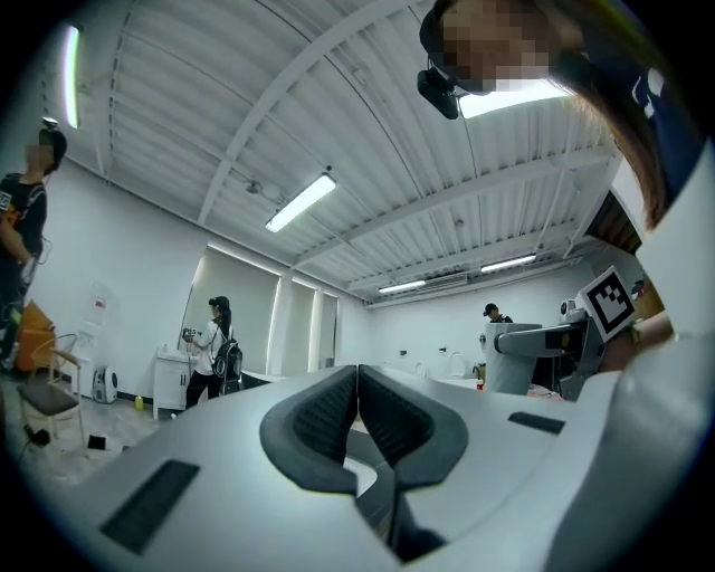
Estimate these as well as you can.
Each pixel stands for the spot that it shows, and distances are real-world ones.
What distance is there between pixel x=255, y=280 and pixel x=454, y=245?
Answer: Roughly 15.2 feet.
What distance is there between pixel x=369, y=325 and pixel x=234, y=211?
Answer: Roughly 18.1 feet.
What distance is there between pixel x=461, y=201 and pixel x=403, y=260?
Answer: Roughly 6.8 feet.
I want to know how far pixel x=461, y=201 is from the camera.
Answer: It's roughly 7.7 feet from the lens.
Which is nearer in depth, pixel x=454, y=245 or pixel x=403, y=260?
Answer: Pretty sure it's pixel x=454, y=245.
I want to know how far pixel x=234, y=211 is from the camera.
Answer: Around 8.2 feet.
Is the gap between the camera and pixel x=369, y=325 smaller than 10 feet?
Answer: No
